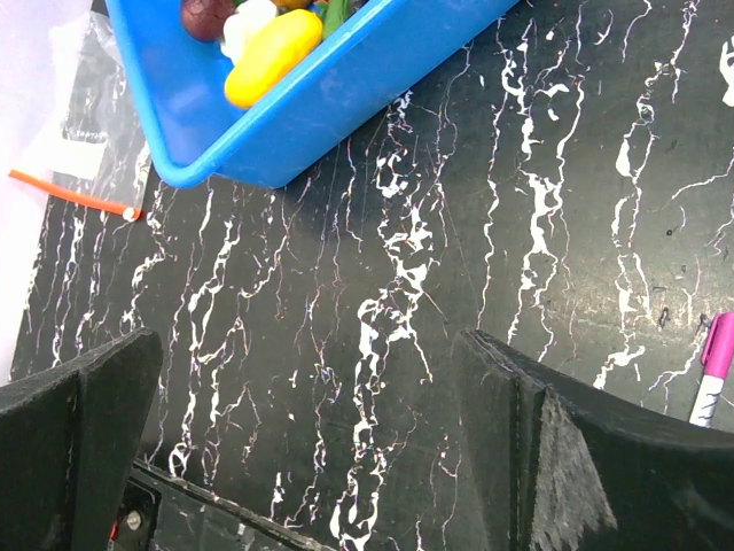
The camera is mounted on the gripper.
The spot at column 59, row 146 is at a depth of 29 inches.
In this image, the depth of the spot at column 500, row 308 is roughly 15 inches.
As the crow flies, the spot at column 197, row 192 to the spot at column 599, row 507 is 22 inches.
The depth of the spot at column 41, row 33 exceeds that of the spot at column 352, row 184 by 10 inches.
